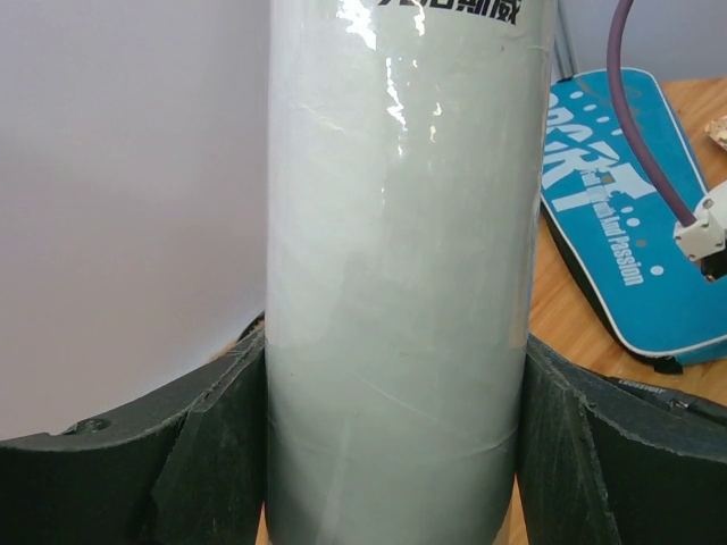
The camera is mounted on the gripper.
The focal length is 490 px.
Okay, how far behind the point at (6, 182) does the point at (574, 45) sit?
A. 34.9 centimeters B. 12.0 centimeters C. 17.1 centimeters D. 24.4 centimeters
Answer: A.
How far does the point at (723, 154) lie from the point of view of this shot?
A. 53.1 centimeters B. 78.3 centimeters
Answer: A.
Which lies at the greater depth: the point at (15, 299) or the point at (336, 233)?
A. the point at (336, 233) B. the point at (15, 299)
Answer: B.
